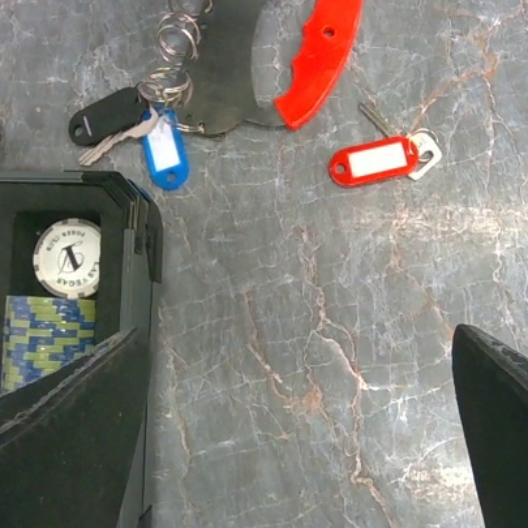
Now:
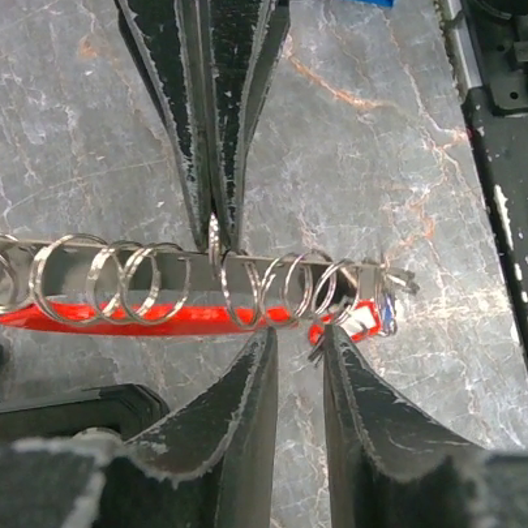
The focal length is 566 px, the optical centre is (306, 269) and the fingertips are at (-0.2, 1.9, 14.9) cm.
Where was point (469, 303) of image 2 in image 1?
[520, 159]
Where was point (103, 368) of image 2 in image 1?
[99, 165]
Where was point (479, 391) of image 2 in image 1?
[509, 258]
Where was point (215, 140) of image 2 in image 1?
out of view
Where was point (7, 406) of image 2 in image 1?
out of view
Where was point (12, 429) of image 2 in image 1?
out of view
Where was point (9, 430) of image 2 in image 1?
out of view
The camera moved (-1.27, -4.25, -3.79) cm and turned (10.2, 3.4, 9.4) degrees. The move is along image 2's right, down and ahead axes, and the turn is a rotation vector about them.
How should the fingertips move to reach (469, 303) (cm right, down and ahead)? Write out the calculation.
Match in image 1: (520, 159)
Lens distortion: small
Without the rotation = (520, 159) rotated by (-10.2, -3.4, -9.4) degrees = (466, 233)
Parallax in y = 233 − 303 = -70 px
Pixels from centre = 233 − 269 = -36 px
Depth = (focal length × move down − pixels from centre × move ahead) ÷ parallax = (566 × (-4.25) − (-36) × (-3.79)) ÷ (-70) = (-2405.5 − 136.44) ÷ (-70) = -2541.94 ÷ (-70) = 36.3 cm
Right of the camera = (x − centre x) × depth ÷ focal length = (469 − 306) × 36.3 ÷ 566 = 10.5 cm
Down from the camera = (y − centre y) × depth ÷ focal length = (303 − 269) × 36.3 ÷ 566 = 2.2 cm
From the fingertips = (right, down, depth) − fingertips = (10.5, 2.2, 36.3) − (-0.2, 1.9, 14.9) = (10.7, 0.3, 21.4) cm
Between the fingers? no
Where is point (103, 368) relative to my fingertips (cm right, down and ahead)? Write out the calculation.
Match in image 1: (99, 165)
Lens distortion: small
Without the rotation = (99, 165) rotated by (-10.2, -3.4, -9.4) degrees = (56, 303)
Parallax in y = 303 − 368 = -65 px
Pixels from centre = 303 − 269 = 34 px
Depth = (focal length × move down − pixels from centre × move ahead) ÷ parallax = (566 × (-4.25) − 34 × (-3.79)) ÷ (-65) = (-2405.5 − (-128.86)) ÷ (-65) = -2276.64 ÷ (-65) = 35.0 cm
Right of the camera = (x − centre x) × depth ÷ focal length = (103 − 306) × 35.0 ÷ 566 = -12.6 cm
Down from the camera = (y − centre y) × depth ÷ focal length = (368 − 269) × 35.0 ÷ 566 = 6.1 cm
From the fingertips = (right, down, depth) − fingertips = (-12.6, 6.1, 35.0) − (-0.2, 1.9, 14.9) = (-12.4, 4.2, 20.1) cm
Between the fingers? no
